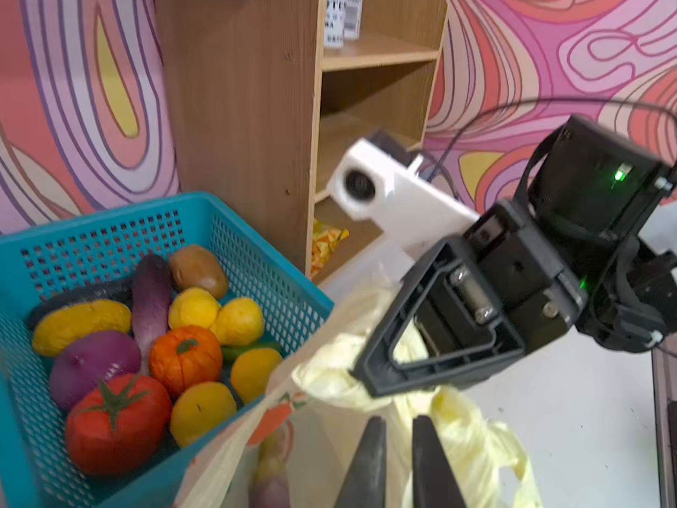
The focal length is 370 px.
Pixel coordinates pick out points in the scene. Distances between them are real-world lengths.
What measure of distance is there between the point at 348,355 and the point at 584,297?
0.372 ft

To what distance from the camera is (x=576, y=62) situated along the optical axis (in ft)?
1.756

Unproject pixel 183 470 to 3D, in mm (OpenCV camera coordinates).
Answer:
(-104, 140, 287)

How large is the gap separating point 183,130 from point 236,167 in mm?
111

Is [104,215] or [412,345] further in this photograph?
[104,215]

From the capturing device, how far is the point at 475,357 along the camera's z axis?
163 mm

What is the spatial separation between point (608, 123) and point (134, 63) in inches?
28.19

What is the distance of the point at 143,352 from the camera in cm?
45.8

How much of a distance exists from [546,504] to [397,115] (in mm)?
591

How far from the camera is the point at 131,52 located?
513mm

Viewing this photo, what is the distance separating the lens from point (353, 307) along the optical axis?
18.0 cm

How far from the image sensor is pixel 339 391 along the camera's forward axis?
14.2 cm

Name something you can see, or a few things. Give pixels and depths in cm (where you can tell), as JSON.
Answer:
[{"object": "bunched handle", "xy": [325, 373], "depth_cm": 14.4}, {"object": "eggplant", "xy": [271, 504]}]

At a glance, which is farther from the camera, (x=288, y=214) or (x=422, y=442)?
(x=288, y=214)

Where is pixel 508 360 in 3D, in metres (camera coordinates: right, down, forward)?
(0.079, 0.045, 0.161)

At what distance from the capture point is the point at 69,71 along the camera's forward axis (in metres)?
0.475

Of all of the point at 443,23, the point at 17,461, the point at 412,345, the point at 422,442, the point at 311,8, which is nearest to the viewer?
the point at 422,442

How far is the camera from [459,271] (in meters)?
0.177
